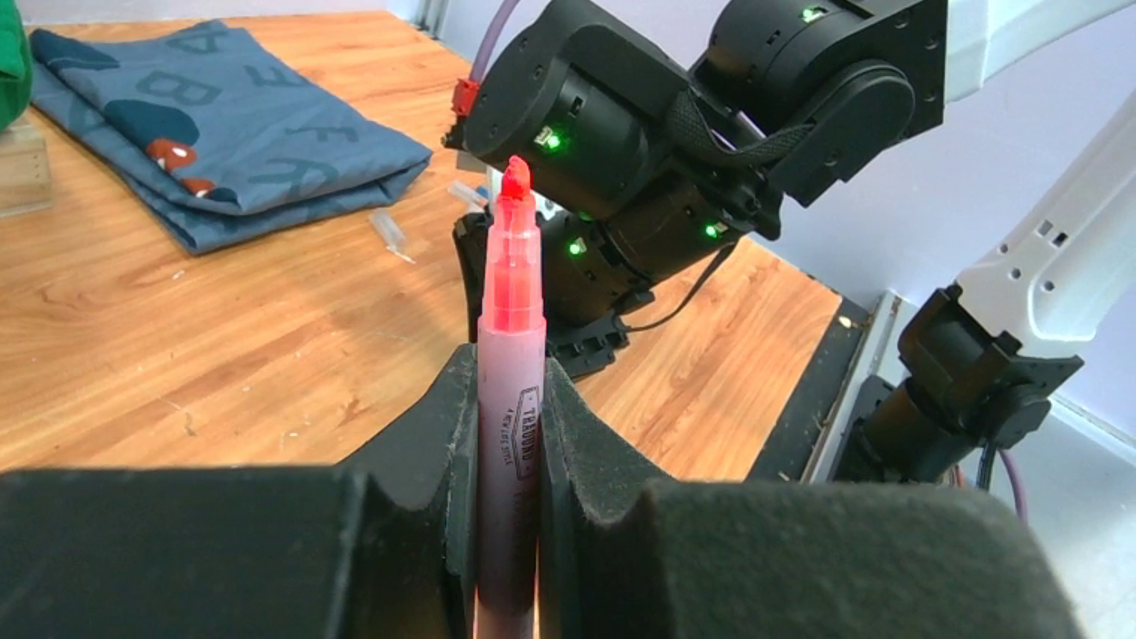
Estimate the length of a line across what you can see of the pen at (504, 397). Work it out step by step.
Real span ≈ 1.0 cm
Edge pixels: (478, 397), (542, 397)
Apparent span = 542 - 478 = 64 px
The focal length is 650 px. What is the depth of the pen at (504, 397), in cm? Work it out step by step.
Distance = focal length × real span / apparent span = 650 × 1.0 / 64 = 10.2 cm
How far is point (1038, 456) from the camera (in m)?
0.579
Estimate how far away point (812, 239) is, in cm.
77.8
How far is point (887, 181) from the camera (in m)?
0.707
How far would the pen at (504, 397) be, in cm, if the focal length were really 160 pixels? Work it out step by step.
Distance = focal length × real span / apparent span = 160 × 1.0 / 64 = 2.5 cm
